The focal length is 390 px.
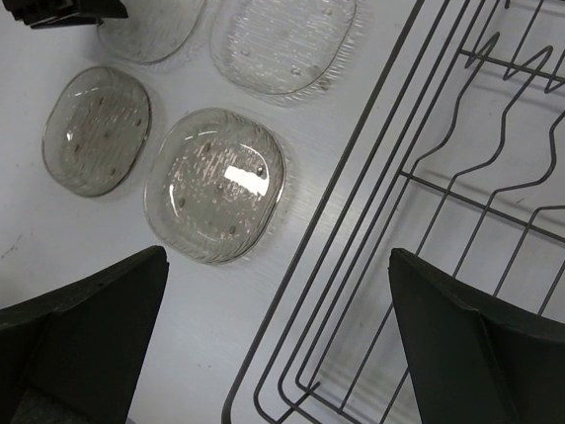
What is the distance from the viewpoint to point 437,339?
0.326 feet

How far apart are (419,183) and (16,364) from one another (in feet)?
0.992

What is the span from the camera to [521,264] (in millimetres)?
286

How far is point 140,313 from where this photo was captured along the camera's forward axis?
12.7cm

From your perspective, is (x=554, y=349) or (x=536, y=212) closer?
(x=554, y=349)

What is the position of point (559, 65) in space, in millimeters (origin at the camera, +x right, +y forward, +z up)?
(218, 295, 115)

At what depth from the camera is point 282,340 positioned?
34.3 cm

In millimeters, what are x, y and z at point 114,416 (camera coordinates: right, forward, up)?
(-47, 109, -57)

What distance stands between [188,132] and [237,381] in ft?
0.814

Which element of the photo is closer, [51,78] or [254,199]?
[254,199]

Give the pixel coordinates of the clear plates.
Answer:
(159, 12)

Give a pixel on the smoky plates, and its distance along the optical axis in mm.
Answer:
(97, 128), 452 mm

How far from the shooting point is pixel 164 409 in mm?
377

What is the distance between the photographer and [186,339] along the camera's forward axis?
0.378 m

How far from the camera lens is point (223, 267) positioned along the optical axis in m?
0.374

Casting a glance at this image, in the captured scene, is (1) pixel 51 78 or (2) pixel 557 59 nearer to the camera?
(2) pixel 557 59

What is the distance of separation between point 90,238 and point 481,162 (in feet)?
1.317

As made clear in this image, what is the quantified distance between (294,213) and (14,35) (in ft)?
1.561

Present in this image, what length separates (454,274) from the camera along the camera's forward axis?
299 mm
